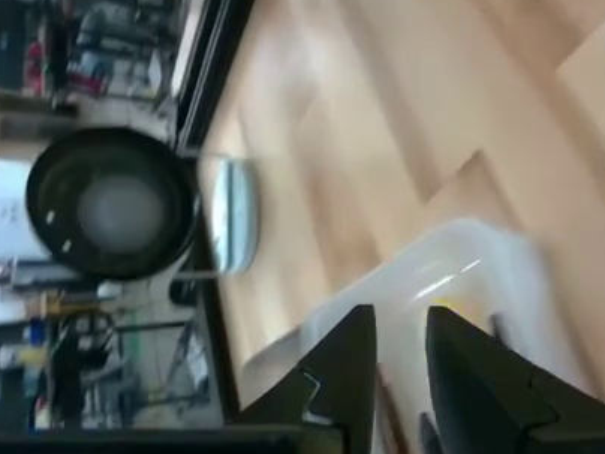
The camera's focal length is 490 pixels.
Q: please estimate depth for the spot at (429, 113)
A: roughly 23.0 centimetres
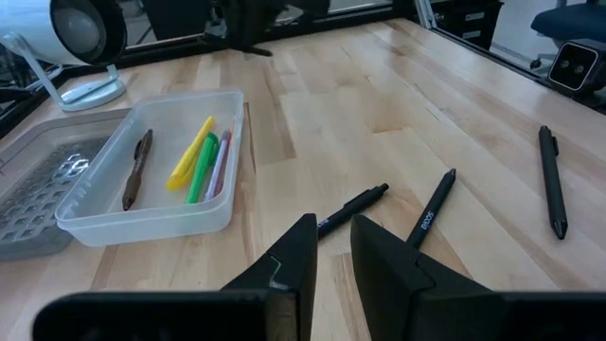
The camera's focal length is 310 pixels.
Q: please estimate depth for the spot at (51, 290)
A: roughly 23.5 centimetres
